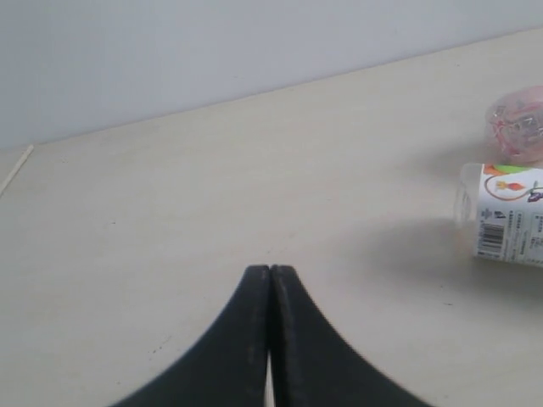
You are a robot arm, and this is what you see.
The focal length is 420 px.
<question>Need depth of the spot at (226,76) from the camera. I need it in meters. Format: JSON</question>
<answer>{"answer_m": 0.644}</answer>
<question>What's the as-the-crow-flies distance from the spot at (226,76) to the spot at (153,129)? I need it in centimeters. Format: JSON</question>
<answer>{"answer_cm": 13.9}</answer>
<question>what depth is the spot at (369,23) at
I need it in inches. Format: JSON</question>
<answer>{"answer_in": 24.3}</answer>
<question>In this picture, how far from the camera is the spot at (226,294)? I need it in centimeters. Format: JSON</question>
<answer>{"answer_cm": 35.0}</answer>
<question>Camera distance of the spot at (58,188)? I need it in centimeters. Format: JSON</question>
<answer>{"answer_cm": 56.0}</answer>
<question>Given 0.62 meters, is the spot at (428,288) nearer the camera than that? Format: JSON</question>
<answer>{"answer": true}</answer>
